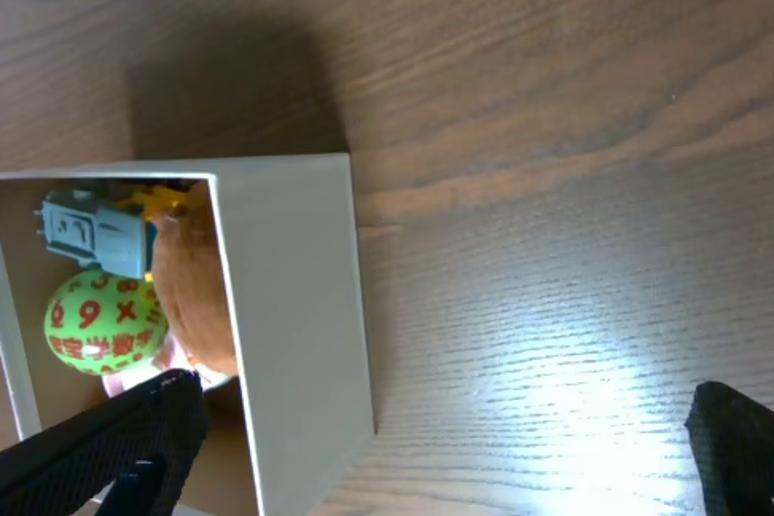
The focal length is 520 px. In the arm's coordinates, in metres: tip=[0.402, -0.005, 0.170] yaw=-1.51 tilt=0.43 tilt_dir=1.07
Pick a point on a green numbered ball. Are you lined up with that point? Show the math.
Green numbered ball: at (105, 325)
Going straight down, the gripper lands at: (575, 229)
Gap right in the picture ~ -0.245 m
Gap up in the picture ~ -0.061 m
Picture right, in the arm's axes = (cos(yaw), sin(yaw)) = (cos(-1.51), sin(-1.51)) = (0.061, -0.998)
Picture up, in the arm's axes = (-sin(yaw), cos(yaw)) = (0.998, 0.061)
Move = gap right * picture right + gap up * picture up = -0.245 * (0.061, -0.998) + (-0.061) * (0.998, 0.061) = (-0.076, 0.241) m
New position = tip + move = (0.402, -0.005) + (-0.076, 0.241) = (0.326, 0.236) m
Length of the move = sqrt((-0.076)**2 + 0.241**2) = 0.253 m
Lined up (within 0.02 m)? 0.253 >= 0.02, so no
